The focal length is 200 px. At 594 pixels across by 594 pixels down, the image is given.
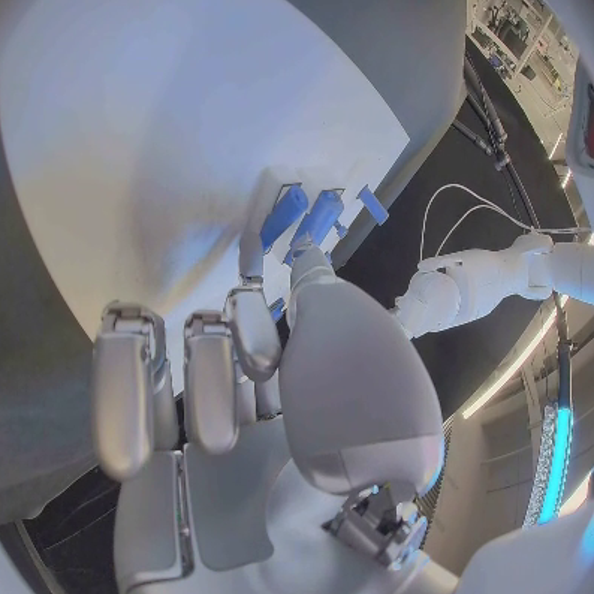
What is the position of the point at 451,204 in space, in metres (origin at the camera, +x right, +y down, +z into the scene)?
(0.531, -0.254, 0.553)

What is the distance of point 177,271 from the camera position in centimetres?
10.6

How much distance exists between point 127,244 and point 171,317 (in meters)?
0.08

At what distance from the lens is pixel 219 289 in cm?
16.3

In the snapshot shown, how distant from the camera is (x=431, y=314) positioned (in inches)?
12.16

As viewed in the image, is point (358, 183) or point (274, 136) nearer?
point (274, 136)

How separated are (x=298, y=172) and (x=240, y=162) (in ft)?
0.17

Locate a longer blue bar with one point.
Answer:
(285, 213)

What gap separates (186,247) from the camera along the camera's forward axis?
0.327ft

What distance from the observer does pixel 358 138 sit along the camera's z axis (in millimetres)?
148

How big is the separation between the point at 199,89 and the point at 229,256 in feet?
0.32

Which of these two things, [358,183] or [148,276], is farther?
[358,183]

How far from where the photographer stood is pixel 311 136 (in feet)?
0.36

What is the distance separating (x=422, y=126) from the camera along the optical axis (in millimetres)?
254

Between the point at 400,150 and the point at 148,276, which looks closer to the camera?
the point at 148,276

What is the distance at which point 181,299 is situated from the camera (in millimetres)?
130

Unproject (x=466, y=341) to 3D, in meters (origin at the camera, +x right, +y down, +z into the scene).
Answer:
(0.915, 0.191, 0.864)

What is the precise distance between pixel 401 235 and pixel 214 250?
2.448 feet
